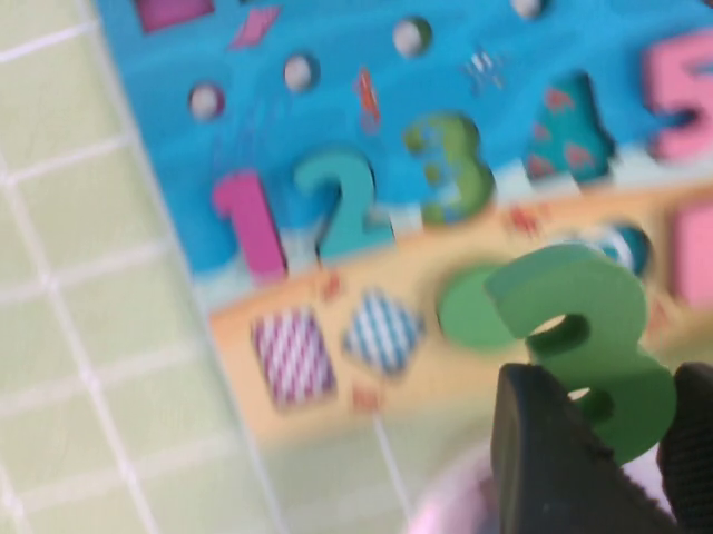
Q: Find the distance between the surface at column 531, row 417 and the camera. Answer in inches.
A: ~3.6 in.
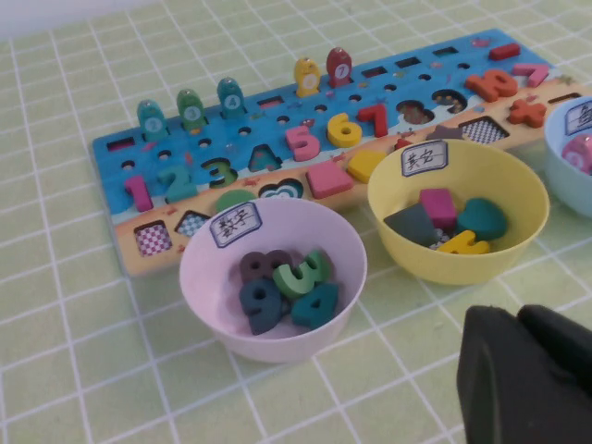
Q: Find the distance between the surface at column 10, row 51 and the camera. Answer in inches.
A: ~26.1 in.
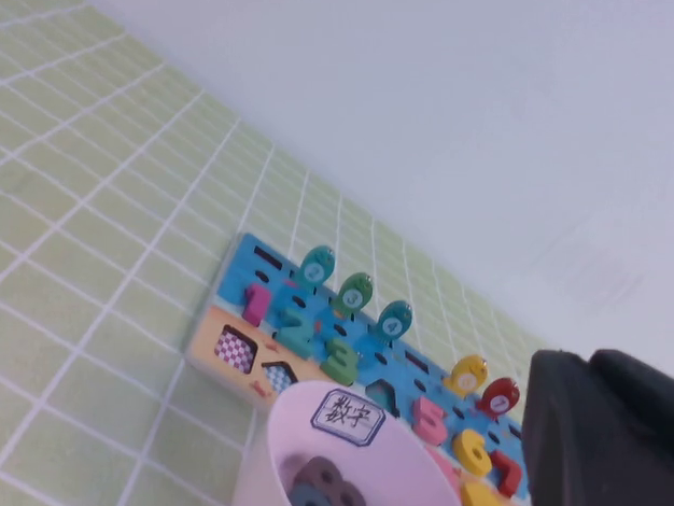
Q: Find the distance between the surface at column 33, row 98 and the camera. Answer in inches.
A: ~18.5 in.
